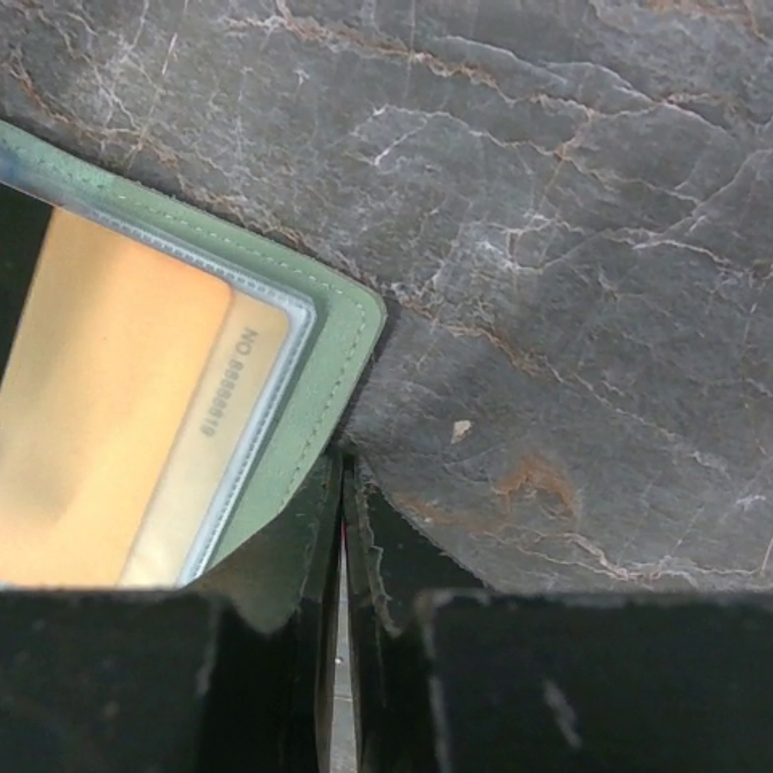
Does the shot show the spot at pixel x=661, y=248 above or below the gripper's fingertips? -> above
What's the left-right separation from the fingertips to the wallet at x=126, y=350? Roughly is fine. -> 4 centimeters left
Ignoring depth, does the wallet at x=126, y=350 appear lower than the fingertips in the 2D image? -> no
